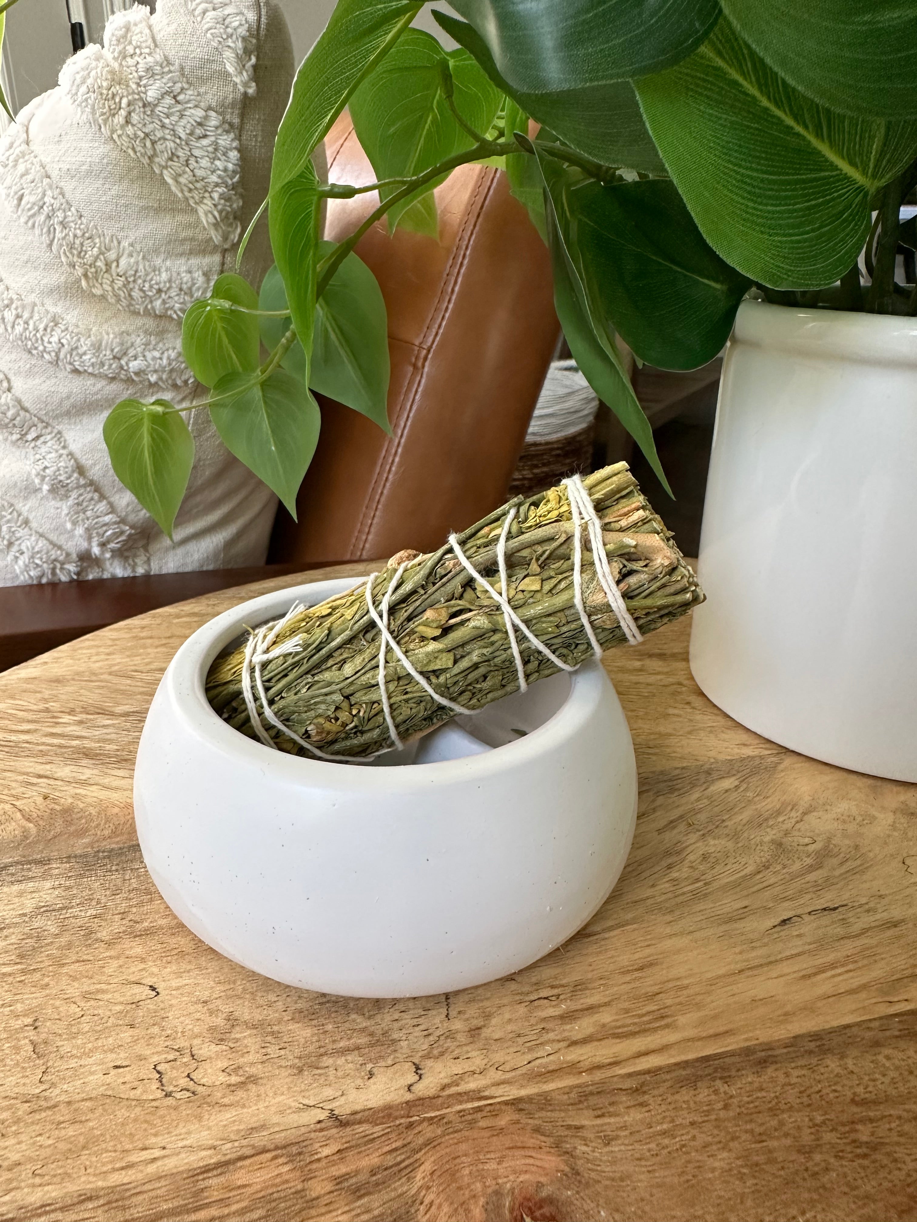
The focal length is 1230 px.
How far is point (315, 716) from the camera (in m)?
0.311
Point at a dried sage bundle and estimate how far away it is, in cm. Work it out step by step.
Location: (460, 625)
Edges: (225, 720), (669, 533)
Apparent size = sqrt((669 - 225)^2 + (720 - 533)^2) = 482 px
Actual size: about 11.7 cm
Depth = focal length * actual size / apparent size = 1230 * 11.7 / 482 = 29.9 cm
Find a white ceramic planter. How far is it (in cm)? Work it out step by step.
Location: (384, 831)
Edges: (138, 824), (630, 838)
Apparent size = sqrt((630 - 138)^2 + (838 - 824)^2) = 492 px
Actual size: about 11.0 cm
Depth = focal length * actual size / apparent size = 1230 * 11.0 / 492 = 27.5 cm
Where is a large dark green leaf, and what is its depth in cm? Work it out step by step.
Location: (597, 347)
Edges: (548, 193), (670, 494)
Apparent size = sqrt((670 - 548)^2 + (494 - 193)^2) = 325 px
Actual size: about 8.7 cm
Depth = focal length * actual size / apparent size = 1230 * 8.7 / 325 = 32.9 cm
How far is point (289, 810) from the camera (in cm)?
26.9
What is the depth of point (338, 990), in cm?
28.0
